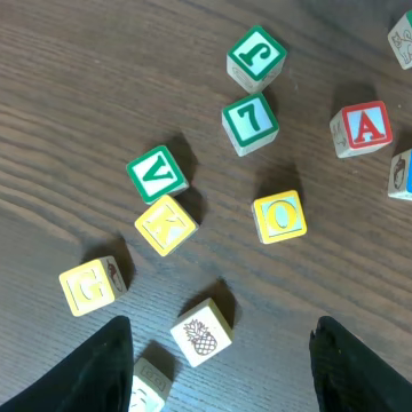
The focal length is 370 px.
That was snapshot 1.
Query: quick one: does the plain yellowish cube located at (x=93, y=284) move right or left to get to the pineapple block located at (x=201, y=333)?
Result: Right
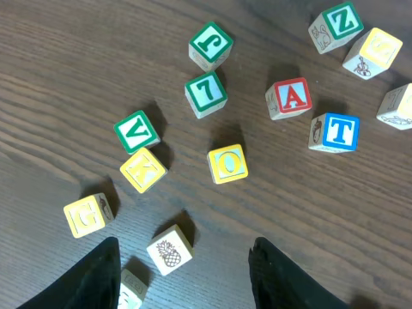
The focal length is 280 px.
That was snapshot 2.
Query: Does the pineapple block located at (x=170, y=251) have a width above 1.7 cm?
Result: Yes
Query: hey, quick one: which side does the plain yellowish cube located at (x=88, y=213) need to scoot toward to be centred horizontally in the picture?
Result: Right
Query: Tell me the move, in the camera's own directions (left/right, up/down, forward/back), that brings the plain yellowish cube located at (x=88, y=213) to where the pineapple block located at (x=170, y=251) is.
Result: Right by 7.2 cm, down by 3.2 cm, back by 0.4 cm
